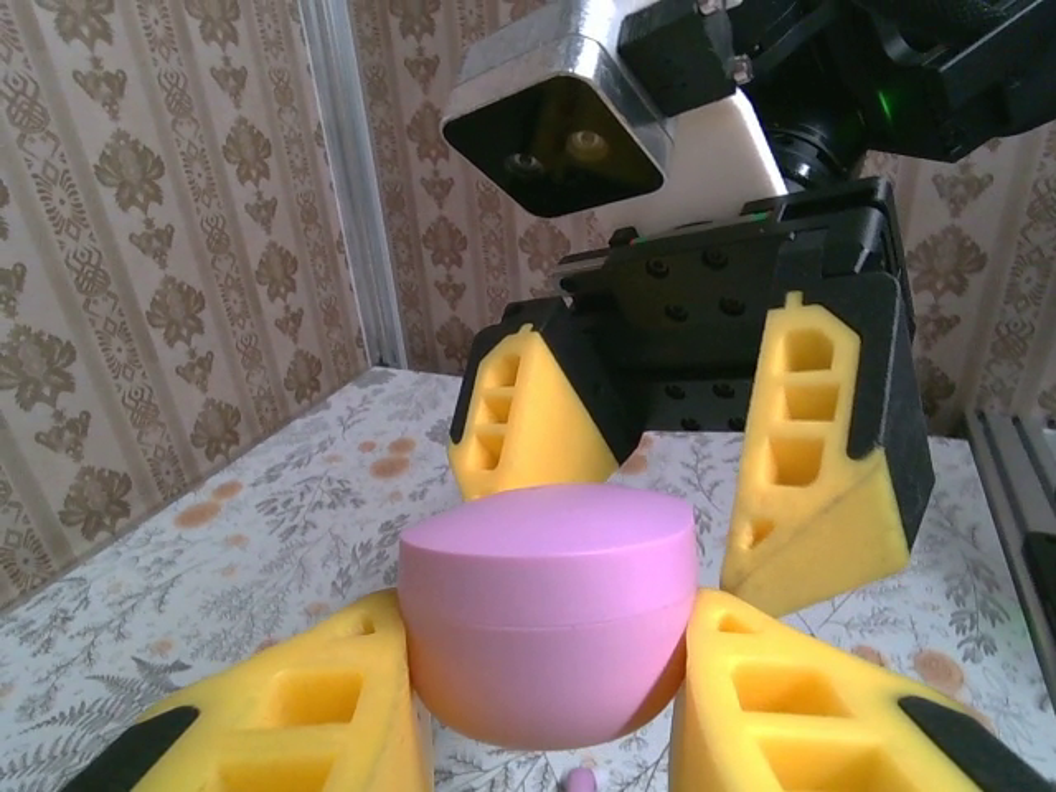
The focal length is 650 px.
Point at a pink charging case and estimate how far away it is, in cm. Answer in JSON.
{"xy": [548, 594], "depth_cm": 6.9}
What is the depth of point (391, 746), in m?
0.059
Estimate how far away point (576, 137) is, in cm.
13.7
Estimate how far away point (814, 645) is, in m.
0.072
